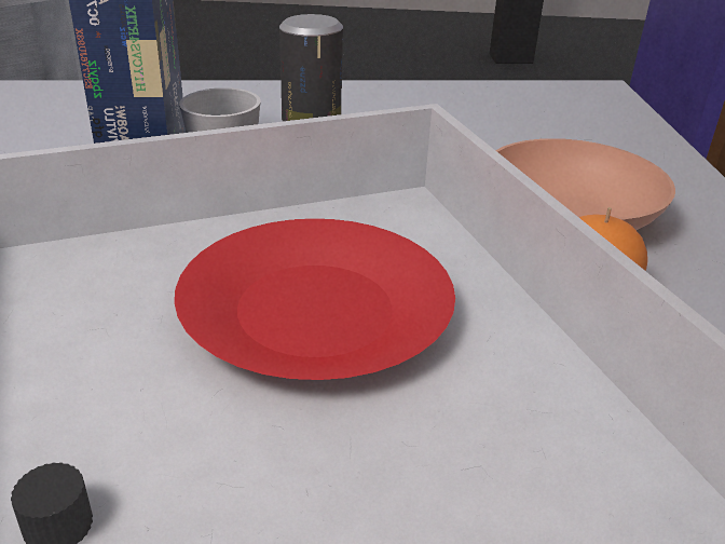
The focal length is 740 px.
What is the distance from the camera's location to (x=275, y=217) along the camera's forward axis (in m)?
0.603

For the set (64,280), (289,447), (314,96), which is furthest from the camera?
(314,96)

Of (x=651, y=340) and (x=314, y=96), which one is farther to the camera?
(x=314, y=96)

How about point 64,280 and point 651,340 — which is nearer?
point 651,340

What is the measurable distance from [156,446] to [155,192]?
0.243 metres

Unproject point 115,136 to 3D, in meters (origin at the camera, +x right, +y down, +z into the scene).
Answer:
(-0.193, -0.106, 0.569)

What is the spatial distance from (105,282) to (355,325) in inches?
7.25

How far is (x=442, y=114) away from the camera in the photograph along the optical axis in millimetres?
607

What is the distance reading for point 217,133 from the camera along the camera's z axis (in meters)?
0.564

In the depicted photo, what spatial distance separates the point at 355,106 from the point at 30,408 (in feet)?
1.716

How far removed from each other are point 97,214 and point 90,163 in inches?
1.68

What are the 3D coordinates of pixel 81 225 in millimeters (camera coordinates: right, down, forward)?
(-218, -36, 563)

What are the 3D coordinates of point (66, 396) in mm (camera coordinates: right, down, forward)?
(-171, 72, 419)

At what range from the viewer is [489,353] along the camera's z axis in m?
0.468

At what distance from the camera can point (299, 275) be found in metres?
0.526

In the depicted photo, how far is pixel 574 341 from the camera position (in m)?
0.480

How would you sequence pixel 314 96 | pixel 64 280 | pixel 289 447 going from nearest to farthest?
pixel 289 447 → pixel 64 280 → pixel 314 96

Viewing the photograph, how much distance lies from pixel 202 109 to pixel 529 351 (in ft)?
1.145

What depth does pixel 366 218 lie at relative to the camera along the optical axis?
1.990ft

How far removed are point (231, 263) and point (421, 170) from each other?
21.0 centimetres

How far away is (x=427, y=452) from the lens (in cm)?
39.6

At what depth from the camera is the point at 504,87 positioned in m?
0.887
